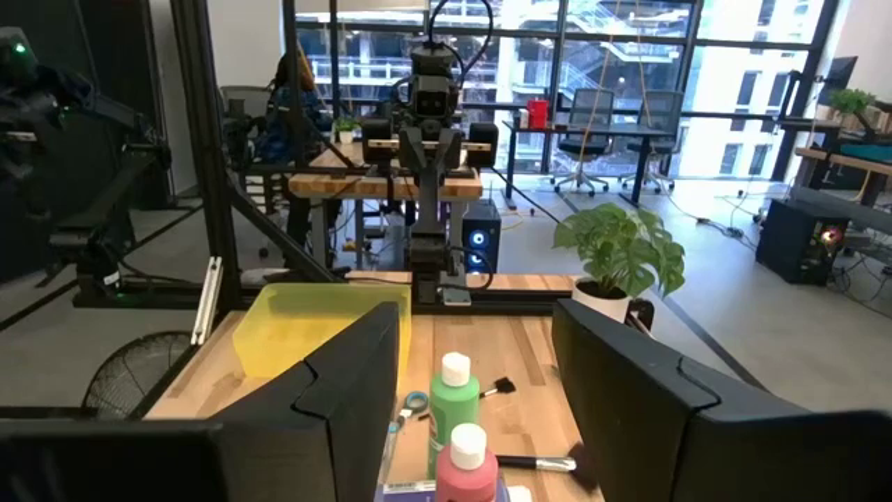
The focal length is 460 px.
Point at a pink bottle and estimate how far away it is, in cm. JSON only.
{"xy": [466, 460], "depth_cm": 34.3}
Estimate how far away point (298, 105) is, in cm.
176.6
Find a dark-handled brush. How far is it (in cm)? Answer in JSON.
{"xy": [503, 384], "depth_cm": 66.0}
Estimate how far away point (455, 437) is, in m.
0.353
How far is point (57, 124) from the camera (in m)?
0.662
